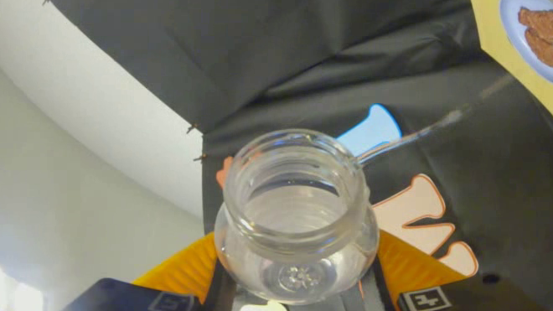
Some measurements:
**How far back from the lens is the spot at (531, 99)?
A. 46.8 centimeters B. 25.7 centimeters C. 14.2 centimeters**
A. 46.8 centimeters

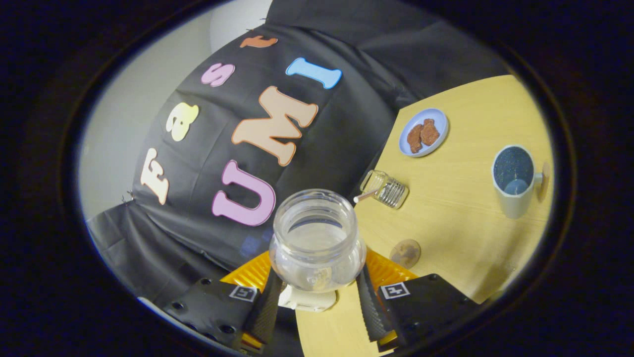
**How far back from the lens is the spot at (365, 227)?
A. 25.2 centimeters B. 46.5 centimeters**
B. 46.5 centimeters

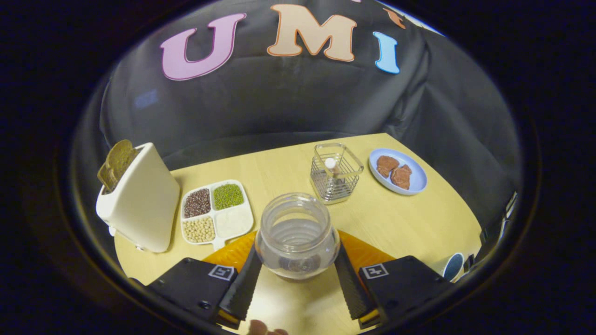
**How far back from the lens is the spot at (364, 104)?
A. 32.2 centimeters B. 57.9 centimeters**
B. 57.9 centimeters

